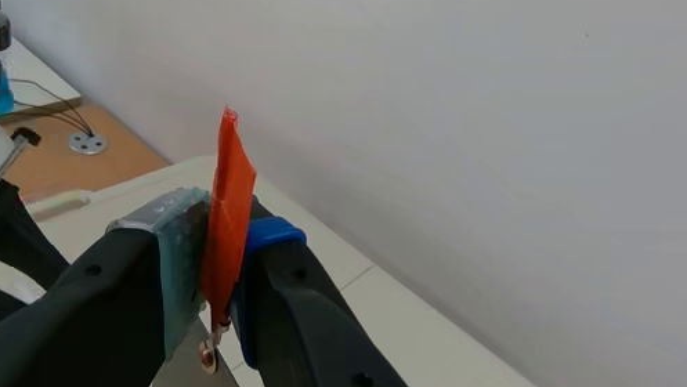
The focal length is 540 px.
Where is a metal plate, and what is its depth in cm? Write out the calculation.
Pixel: (83, 144)
Edges: (68, 143), (105, 143)
Span in the image = 105 - 68 = 37 px
Real span ≈ 7.1 cm
Depth = focal length · real span / span in the image = 540 · 7.1 / 37 = 103.6 cm
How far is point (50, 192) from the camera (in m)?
0.94
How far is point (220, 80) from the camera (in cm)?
93.0
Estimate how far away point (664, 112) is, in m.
0.53
